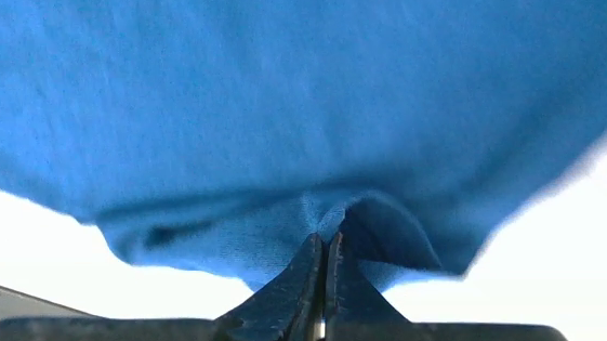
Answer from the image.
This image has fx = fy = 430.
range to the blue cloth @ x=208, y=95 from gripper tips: 2.6 in
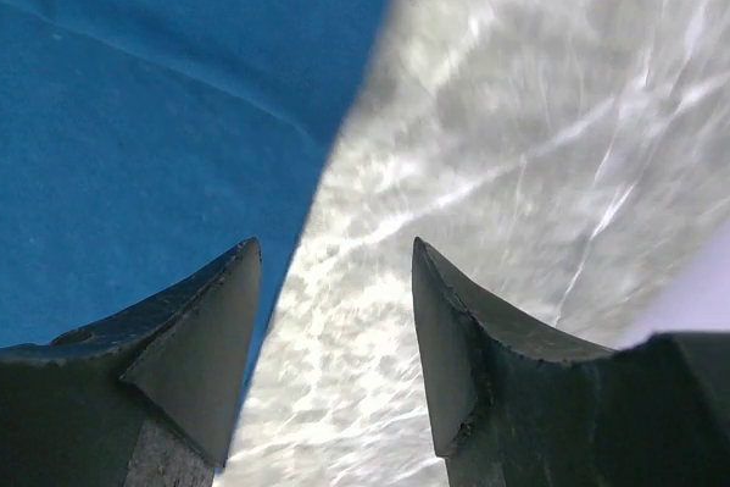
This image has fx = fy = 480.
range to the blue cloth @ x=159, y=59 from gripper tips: 4.1 in
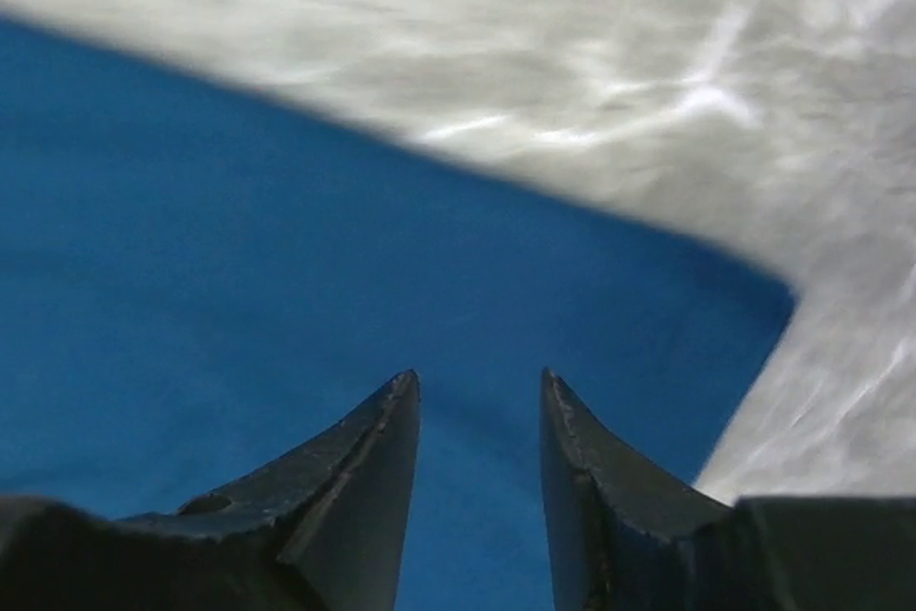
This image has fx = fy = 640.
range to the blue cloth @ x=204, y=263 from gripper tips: 5.3 in
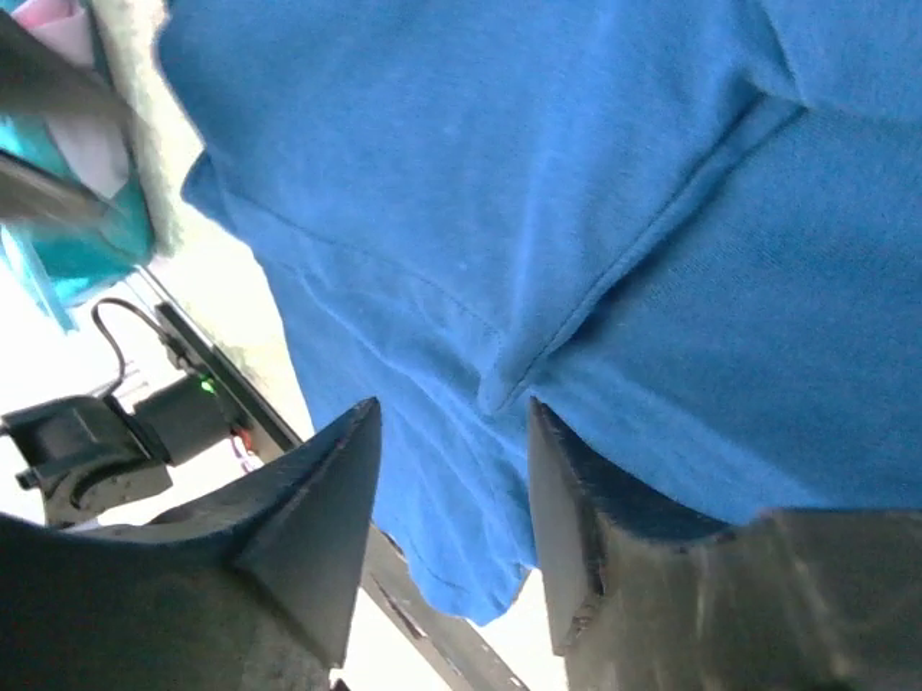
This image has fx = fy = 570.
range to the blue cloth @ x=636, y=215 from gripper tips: 2.6 in
